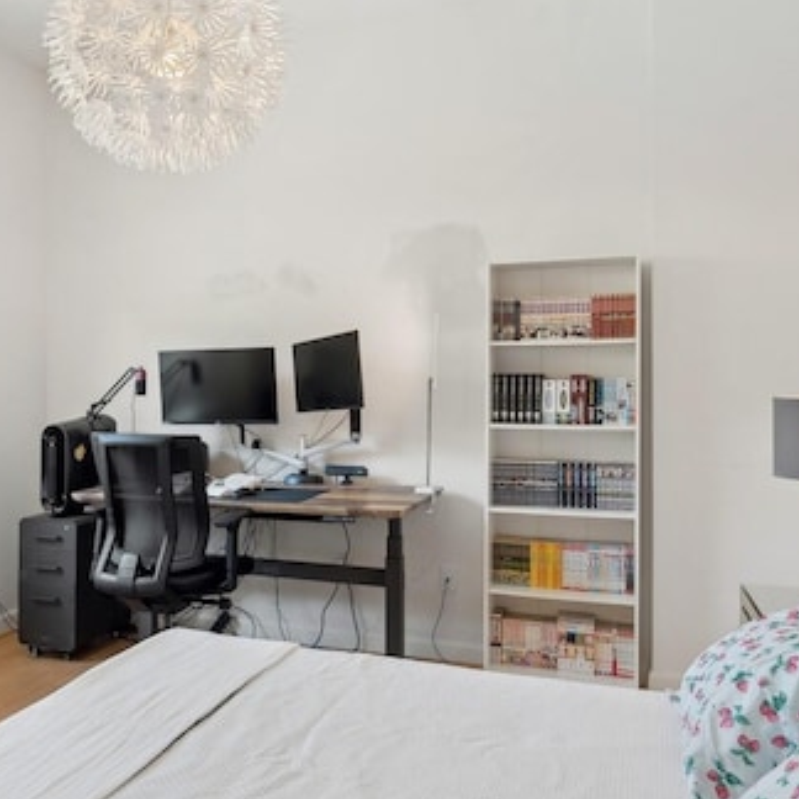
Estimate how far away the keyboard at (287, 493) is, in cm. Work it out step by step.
Edges: (249, 494), (318, 495)
Actual span ≈ 29.8 cm
Span in the image = √((318 − 249)² + (495 − 494)²) = 69 px
Focal length ≈ 850 px
Depth = focal length × actual span / span in the image = 850 × 29.8 / 69 = 367.1 cm
